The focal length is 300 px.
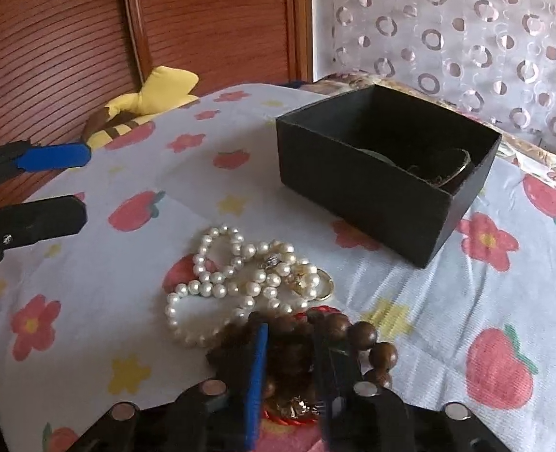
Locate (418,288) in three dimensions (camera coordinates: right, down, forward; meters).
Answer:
(0.078, 0.034, 0.149)

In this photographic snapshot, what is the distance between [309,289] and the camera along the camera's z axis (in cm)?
14.7

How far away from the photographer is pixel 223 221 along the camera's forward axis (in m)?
0.203

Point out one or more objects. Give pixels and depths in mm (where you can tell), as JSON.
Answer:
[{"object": "strawberry-print bedspread", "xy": [532, 319], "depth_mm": 122}, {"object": "black box", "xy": [387, 167], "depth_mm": 142}, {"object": "pearl necklace", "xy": [233, 279]}, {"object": "brown bead bracelet", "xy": [358, 342]}]

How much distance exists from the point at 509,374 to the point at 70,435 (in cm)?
23.0

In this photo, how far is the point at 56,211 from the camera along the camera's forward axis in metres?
0.101

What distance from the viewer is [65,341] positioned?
5.46 inches

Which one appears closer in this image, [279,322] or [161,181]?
[279,322]

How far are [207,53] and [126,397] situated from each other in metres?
1.017

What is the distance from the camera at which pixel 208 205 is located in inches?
8.58

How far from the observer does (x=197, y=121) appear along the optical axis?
0.351m

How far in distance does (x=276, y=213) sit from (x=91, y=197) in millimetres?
189

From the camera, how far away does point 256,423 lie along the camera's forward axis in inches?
2.57

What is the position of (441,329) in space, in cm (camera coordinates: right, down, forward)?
(8.4, 5.2, 12.9)

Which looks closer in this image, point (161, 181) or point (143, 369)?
point (143, 369)

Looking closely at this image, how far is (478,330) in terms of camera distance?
0.125 meters

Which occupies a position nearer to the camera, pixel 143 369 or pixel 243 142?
pixel 143 369

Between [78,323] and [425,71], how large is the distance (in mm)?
2089
